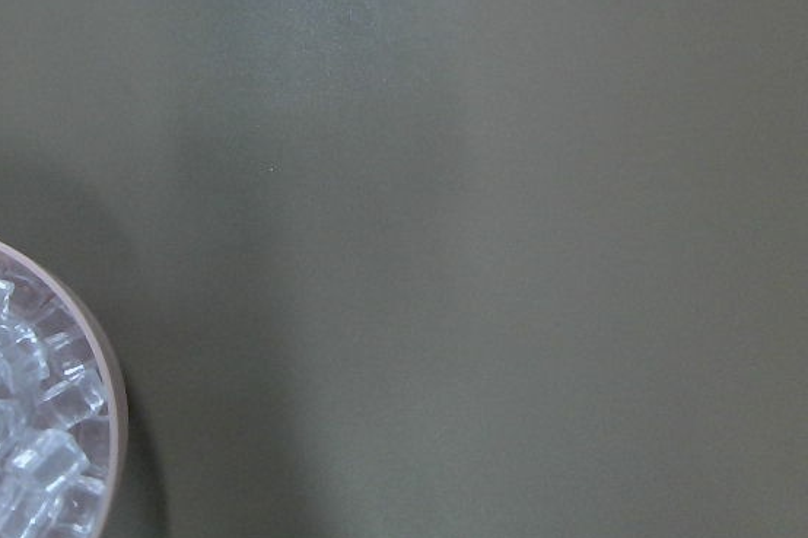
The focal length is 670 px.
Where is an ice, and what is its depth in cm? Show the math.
Position in the image: (73, 400)
Edges: (62, 381), (82, 418)
Apparent size = √((82 - 62)² + (418 - 381)²) = 42 px
Real size ≈ 2.1 cm
Distance from the camera = focal length × real size / apparent size = 670 × 2.1 / 42 = 33.5 cm
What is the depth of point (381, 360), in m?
0.389
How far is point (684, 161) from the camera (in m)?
0.402
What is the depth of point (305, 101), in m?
0.409
